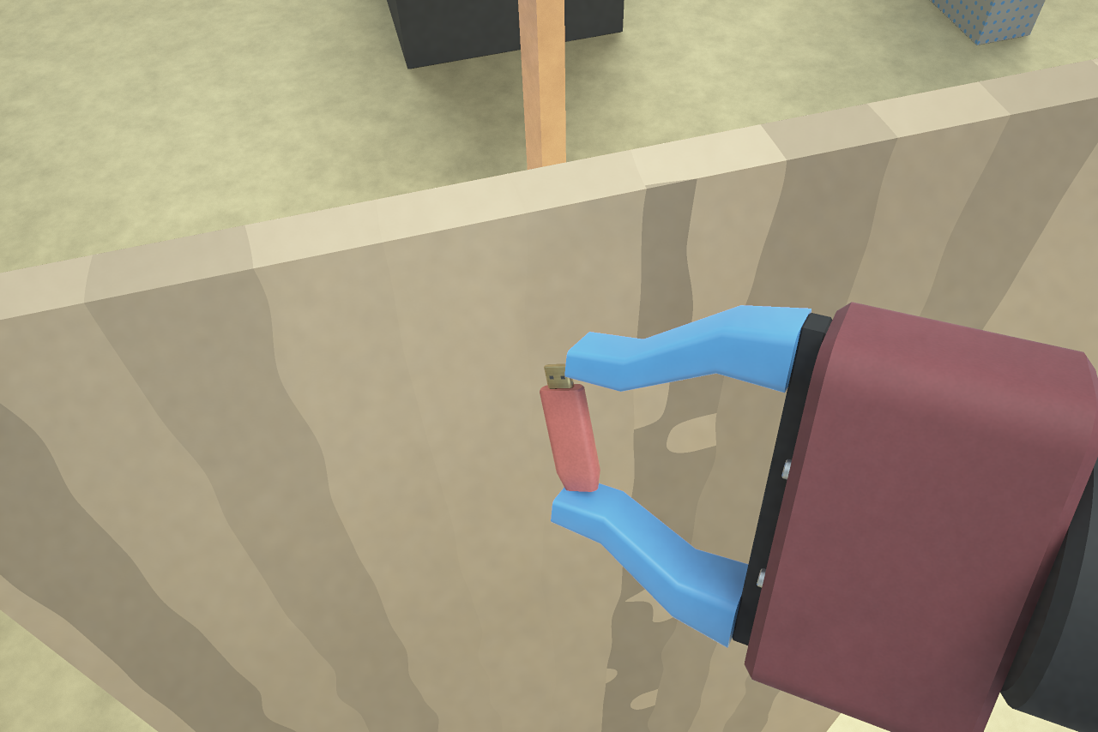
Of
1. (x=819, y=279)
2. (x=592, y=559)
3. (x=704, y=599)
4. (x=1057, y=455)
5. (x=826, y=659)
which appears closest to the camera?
(x=1057, y=455)

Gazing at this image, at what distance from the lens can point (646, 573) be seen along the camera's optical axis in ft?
0.838

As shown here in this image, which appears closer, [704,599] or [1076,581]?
[1076,581]

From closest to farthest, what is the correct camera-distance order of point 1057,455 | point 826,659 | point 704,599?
point 1057,455 → point 826,659 → point 704,599

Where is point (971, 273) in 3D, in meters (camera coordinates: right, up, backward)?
(0.175, 0.039, -0.363)

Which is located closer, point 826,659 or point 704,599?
point 826,659

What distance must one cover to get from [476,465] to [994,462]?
0.225 metres

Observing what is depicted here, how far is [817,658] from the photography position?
22.7 cm

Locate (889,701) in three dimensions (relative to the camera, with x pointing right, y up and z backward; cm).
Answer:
(8.7, -8.5, -22.2)

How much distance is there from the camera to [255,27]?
2226 millimetres

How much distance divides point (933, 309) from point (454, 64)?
190.3 centimetres

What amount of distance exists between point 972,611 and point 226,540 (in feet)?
0.935

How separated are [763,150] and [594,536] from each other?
0.137 metres

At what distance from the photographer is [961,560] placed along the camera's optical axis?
20.0cm

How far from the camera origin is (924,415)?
19.1cm

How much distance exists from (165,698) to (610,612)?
0.256 metres

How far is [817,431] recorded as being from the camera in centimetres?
20.3

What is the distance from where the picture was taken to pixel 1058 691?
0.625 feet

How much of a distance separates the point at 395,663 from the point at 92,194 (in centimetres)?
167.2

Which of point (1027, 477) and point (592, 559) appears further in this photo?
point (592, 559)

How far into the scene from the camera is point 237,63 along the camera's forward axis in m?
2.128

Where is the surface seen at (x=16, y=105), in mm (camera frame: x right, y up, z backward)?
(-1240, 607, -2039)

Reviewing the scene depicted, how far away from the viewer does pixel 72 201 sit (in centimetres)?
182.6
